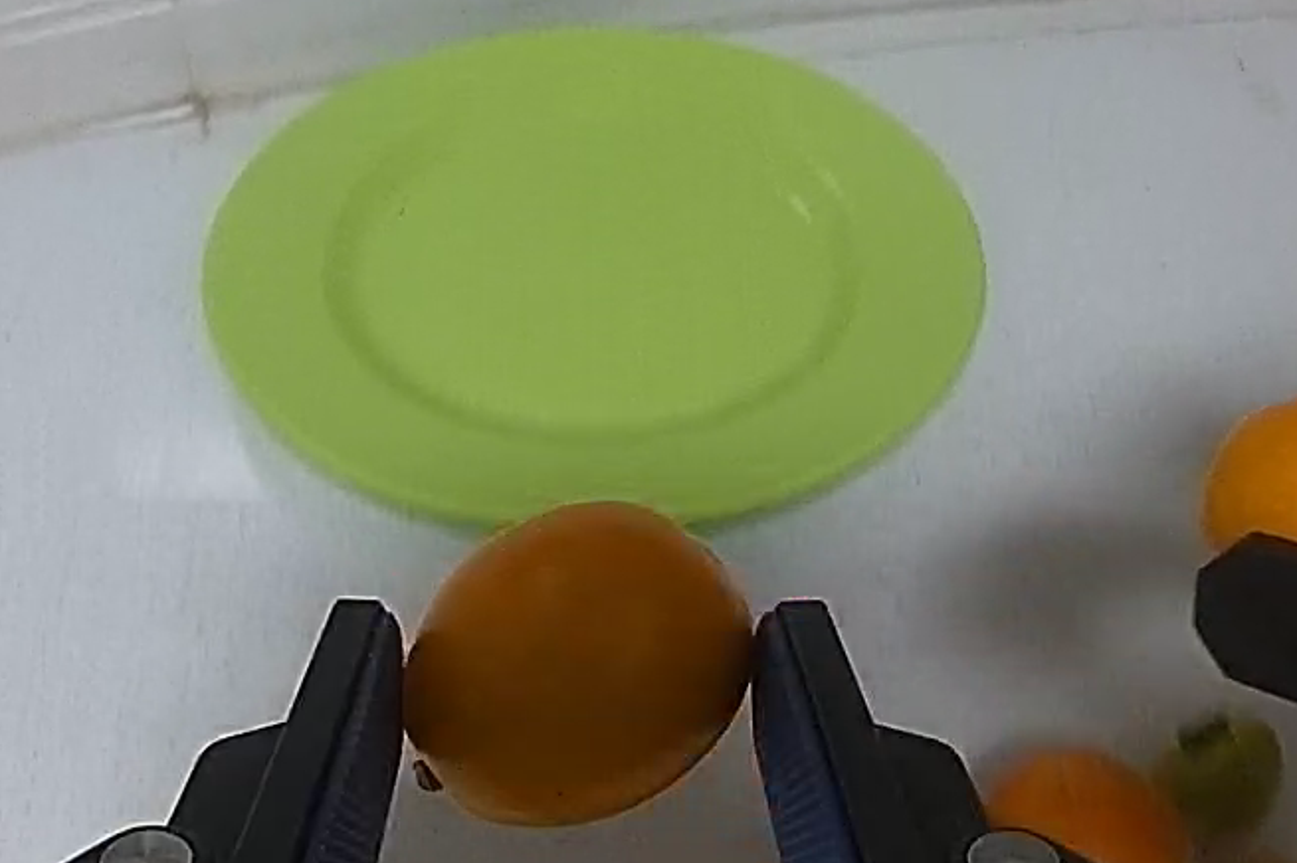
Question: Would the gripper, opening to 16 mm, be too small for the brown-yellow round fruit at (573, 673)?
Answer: yes

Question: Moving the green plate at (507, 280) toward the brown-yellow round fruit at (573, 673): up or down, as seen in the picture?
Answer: down

